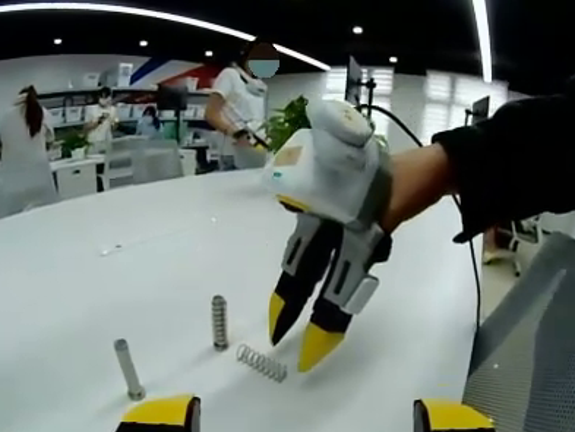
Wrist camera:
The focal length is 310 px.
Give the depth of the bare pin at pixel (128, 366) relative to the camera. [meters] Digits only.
0.200
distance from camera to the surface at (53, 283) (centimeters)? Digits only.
37.6
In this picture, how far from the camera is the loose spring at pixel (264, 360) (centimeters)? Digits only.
27.3
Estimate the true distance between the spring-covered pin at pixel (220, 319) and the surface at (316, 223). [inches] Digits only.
5.3
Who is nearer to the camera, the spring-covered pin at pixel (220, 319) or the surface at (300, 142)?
surface at (300, 142)
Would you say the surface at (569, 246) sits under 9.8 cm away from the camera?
No
